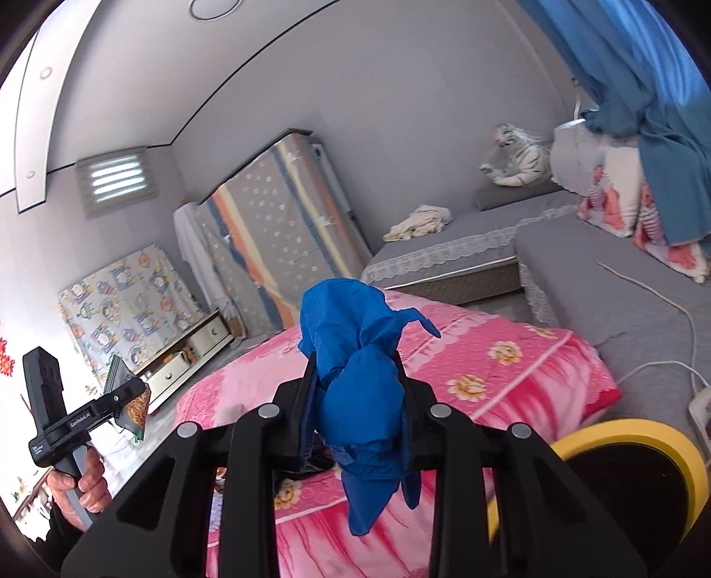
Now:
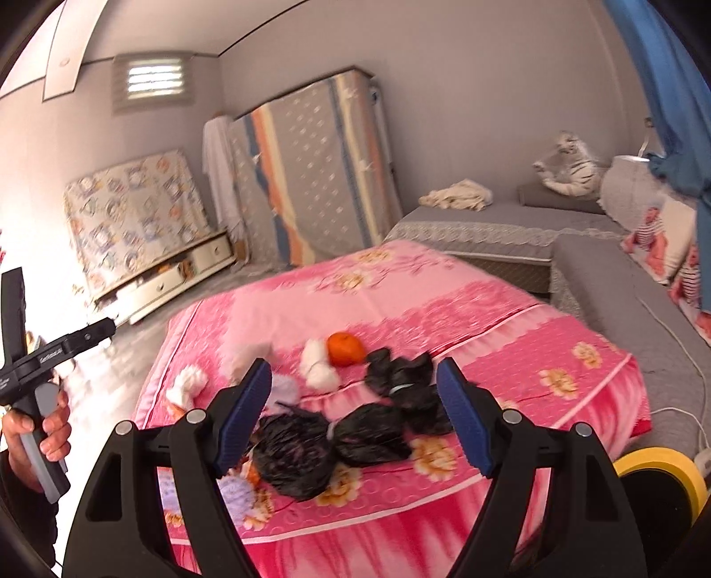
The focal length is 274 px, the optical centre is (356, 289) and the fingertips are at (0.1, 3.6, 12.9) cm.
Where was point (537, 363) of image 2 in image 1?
[449, 374]
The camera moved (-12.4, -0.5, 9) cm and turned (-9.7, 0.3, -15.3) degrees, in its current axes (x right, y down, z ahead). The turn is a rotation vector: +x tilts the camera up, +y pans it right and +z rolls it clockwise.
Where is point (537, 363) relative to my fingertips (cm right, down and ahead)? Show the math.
Match in image 1: (449, 374)
Lens distortion: too large to triangulate
Depth ≈ 26.9 cm
Right of the camera ≈ 22.0 cm
Down from the camera ≈ 9.0 cm
From the fingertips = (right, down, depth) - fingertips = (22.0, 9.0, 26.9) - (0.1, 3.6, 12.9) = (21.9, 5.4, 14.0) cm
Between the fingers? no
